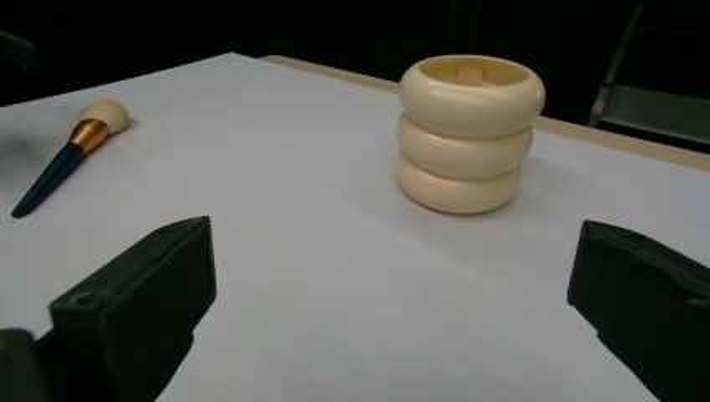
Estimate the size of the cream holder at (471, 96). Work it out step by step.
Real size ~ 12.8 cm
Opposite edges: (466, 213), (474, 56)
Apparent size = sqrt((474 - 466)**2 + (213 - 56)**2) = 157 px
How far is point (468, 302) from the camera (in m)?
0.216
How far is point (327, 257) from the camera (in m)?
0.249
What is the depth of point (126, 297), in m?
0.058
